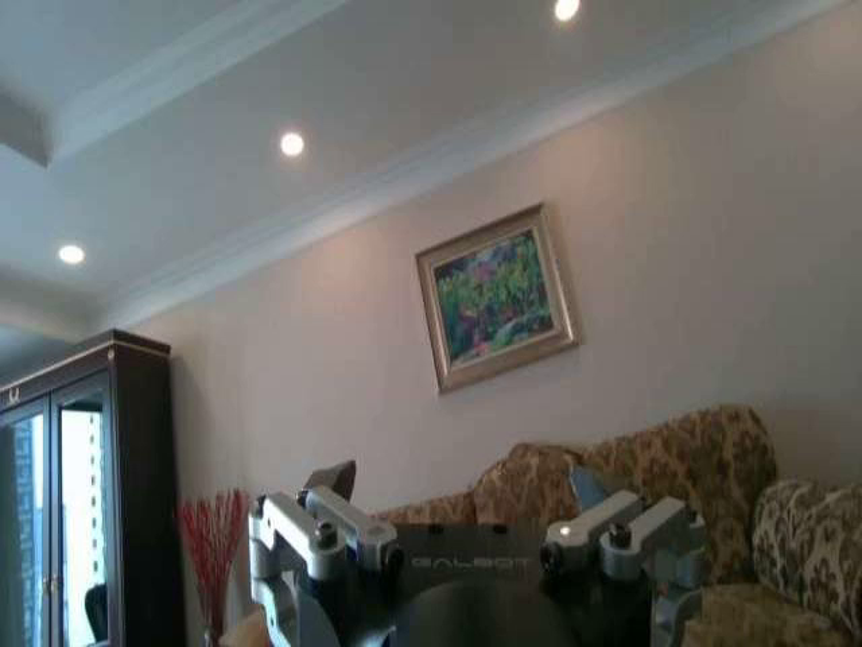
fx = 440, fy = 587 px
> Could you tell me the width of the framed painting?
I'd put it at 0.79 m.
